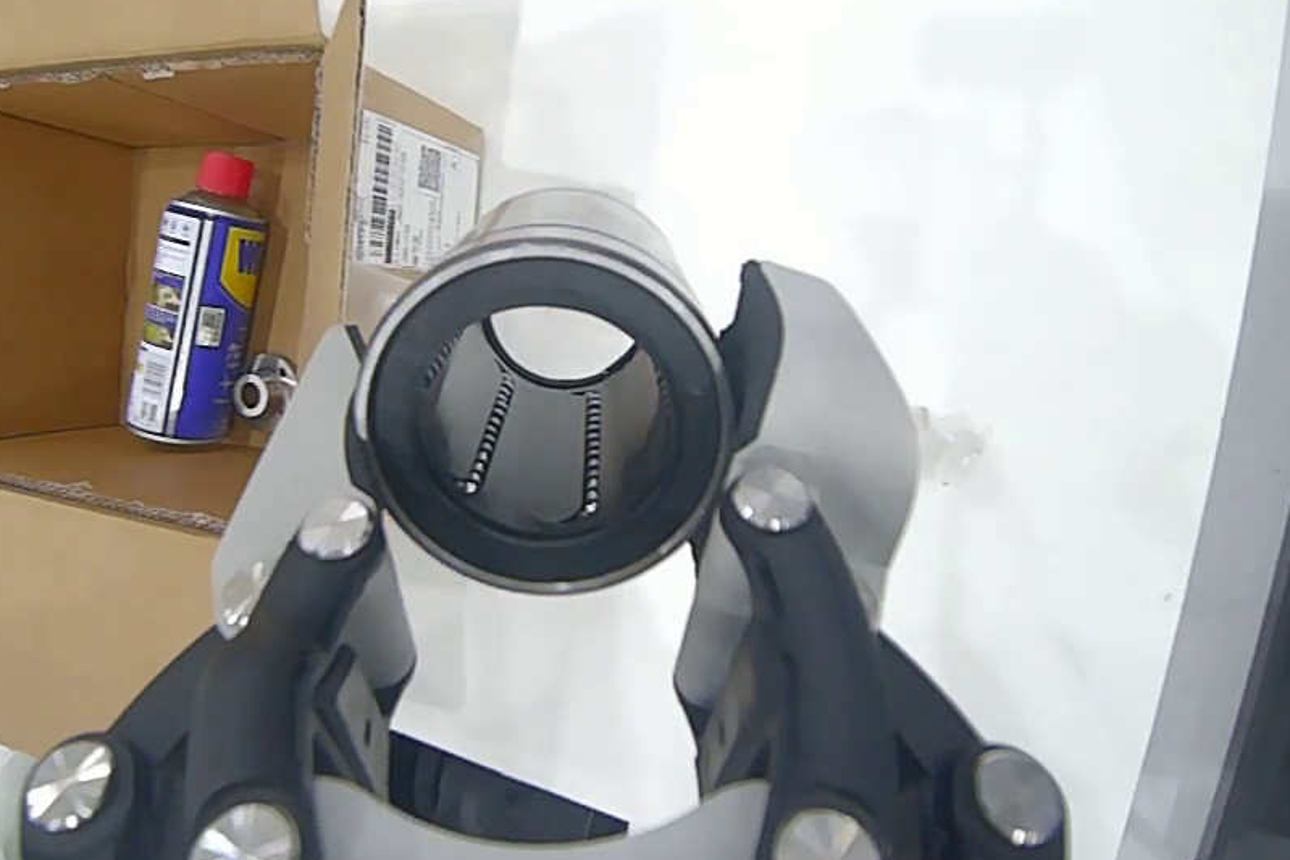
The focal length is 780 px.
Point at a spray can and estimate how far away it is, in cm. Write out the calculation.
Pixel: (212, 239)
Edge pixels: (175, 443), (228, 154)
Size in pixels = √((228 − 175)² + (443 − 154)²) = 294 px
Real size ≈ 19.3 cm
Depth = focal length × real size / size in pixels = 780 × 19.3 / 294 = 51.2 cm
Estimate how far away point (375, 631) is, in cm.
9.0
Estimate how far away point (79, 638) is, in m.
0.380
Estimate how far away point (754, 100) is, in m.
0.436
